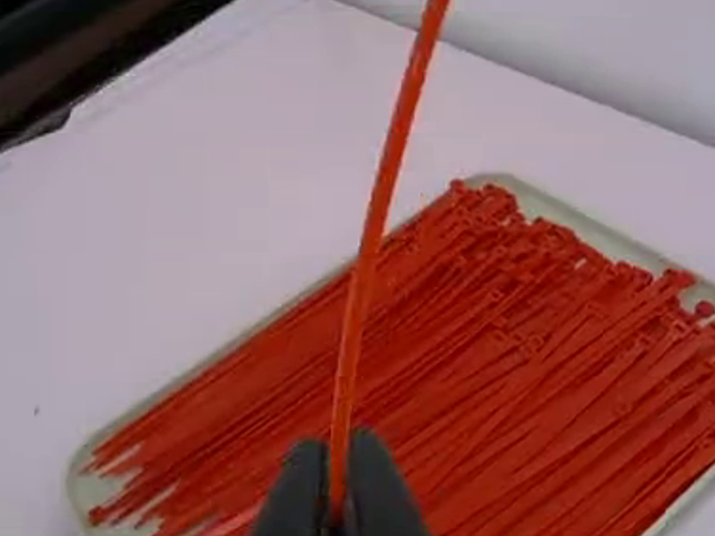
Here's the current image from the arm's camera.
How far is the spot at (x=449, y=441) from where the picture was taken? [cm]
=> 42.4 cm
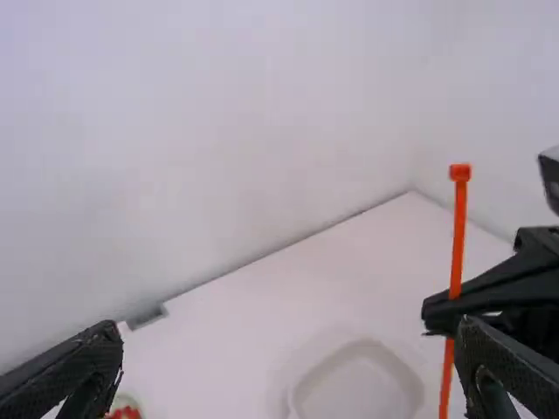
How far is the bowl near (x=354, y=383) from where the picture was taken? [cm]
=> 51.5 cm
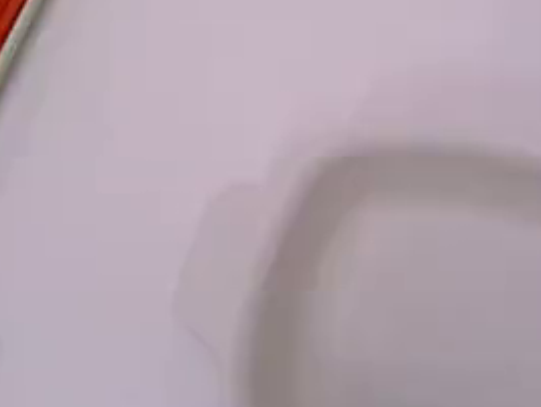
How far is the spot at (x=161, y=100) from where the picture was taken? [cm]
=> 36.6 cm
